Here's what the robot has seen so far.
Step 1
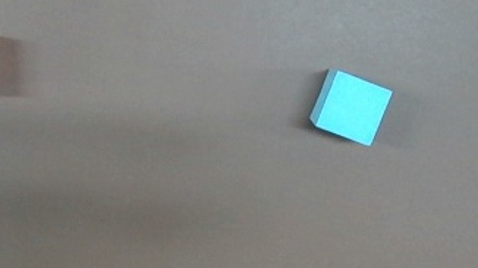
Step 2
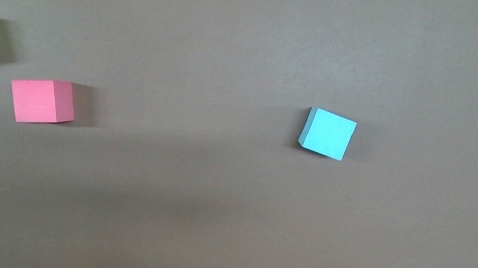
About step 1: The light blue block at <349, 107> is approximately 6.6 cm in width.
